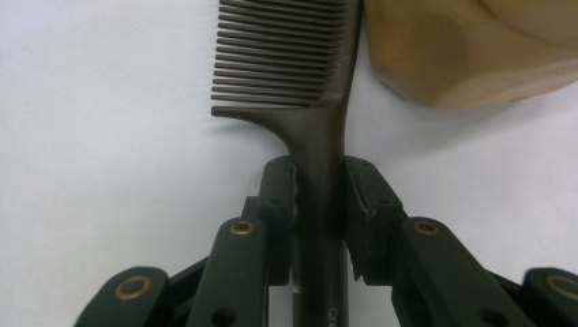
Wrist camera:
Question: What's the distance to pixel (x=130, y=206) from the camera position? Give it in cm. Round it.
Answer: 11

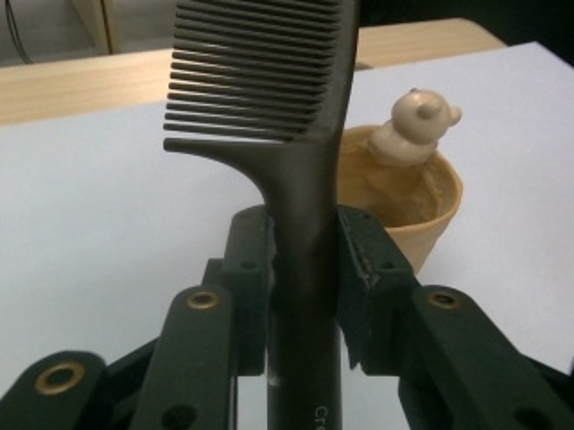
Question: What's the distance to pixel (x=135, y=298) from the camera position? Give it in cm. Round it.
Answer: 20

